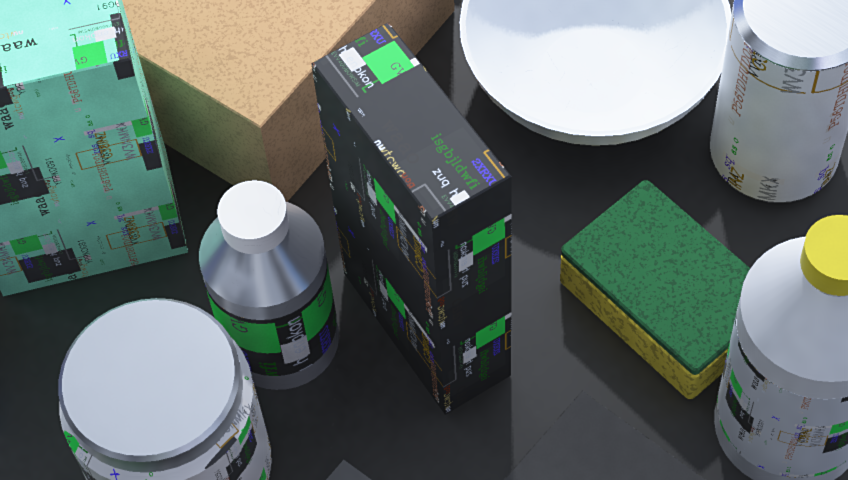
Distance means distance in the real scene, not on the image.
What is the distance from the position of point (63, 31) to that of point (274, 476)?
9.07 inches

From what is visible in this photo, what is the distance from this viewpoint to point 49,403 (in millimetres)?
885

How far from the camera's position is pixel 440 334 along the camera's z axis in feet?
2.630

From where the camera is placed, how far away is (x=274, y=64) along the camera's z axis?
88.6 cm

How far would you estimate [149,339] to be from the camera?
788 millimetres

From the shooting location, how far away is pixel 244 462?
80.6 cm

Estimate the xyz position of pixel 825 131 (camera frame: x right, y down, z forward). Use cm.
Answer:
(19.2, -5.2, 87.1)

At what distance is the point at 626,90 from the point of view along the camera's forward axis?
961mm

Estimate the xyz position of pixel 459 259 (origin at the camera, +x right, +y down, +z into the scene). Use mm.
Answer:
(15, 8, 757)

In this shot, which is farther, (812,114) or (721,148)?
(721,148)

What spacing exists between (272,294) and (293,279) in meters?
0.011

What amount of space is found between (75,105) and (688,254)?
0.297 m

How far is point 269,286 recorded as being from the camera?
808 millimetres

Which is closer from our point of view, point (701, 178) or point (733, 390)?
point (733, 390)

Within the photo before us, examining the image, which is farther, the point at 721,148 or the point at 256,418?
the point at 721,148

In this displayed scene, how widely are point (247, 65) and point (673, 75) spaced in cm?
22.9

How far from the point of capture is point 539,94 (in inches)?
37.83
